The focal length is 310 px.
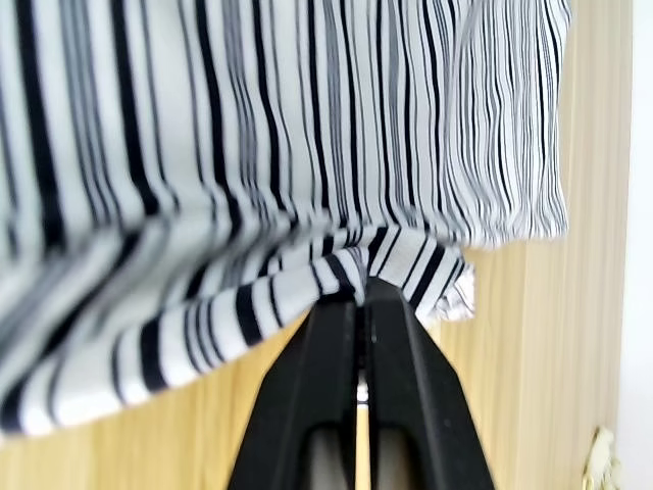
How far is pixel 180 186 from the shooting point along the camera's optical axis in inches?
4.27

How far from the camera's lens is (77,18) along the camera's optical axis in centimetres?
8.9

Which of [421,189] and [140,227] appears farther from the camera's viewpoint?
[421,189]

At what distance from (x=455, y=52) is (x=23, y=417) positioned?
25.1 centimetres

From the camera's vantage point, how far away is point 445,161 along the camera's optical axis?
0.618ft

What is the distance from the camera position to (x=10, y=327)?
0.084m

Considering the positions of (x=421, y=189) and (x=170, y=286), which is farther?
(x=421, y=189)

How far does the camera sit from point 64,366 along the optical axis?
3.48 inches

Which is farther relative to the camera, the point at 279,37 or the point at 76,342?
the point at 279,37

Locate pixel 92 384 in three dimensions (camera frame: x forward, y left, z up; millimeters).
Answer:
(88, 70, -35)

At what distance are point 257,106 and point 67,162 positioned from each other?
67 mm

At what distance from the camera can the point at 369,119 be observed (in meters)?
0.149

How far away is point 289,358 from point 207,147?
0.291 feet

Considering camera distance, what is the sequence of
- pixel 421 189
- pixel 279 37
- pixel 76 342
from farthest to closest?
pixel 421 189 → pixel 279 37 → pixel 76 342

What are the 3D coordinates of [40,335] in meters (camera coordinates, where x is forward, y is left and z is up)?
(0.088, 0.084, -0.021)

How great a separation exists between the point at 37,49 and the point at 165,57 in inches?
1.34

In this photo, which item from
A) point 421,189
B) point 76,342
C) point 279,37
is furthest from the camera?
point 421,189

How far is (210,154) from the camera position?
0.378 ft

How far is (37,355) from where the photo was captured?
87 mm

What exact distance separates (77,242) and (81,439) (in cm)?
7.3

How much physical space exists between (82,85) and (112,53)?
0.014m

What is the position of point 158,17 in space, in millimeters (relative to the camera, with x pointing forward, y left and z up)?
(100, 58, 79)

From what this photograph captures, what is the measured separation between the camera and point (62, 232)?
0.301 ft
